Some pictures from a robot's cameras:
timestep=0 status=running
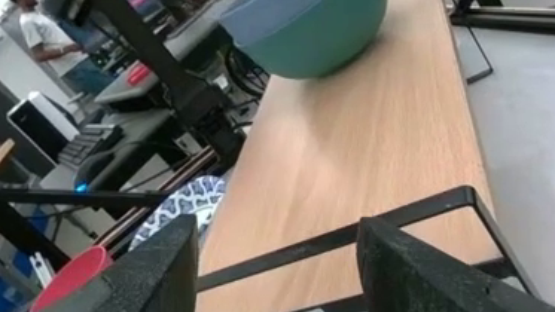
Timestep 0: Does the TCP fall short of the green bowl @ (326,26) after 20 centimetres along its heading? Yes
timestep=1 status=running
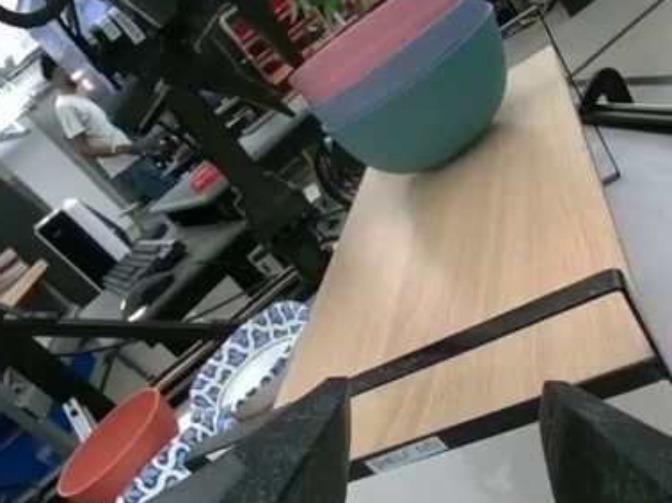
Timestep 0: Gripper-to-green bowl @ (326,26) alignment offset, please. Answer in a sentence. Slide 7.0 centimetres to the right and 1.2 centimetres up.
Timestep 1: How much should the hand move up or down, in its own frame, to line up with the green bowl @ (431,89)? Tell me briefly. 5.7 centimetres up in the wrist view.
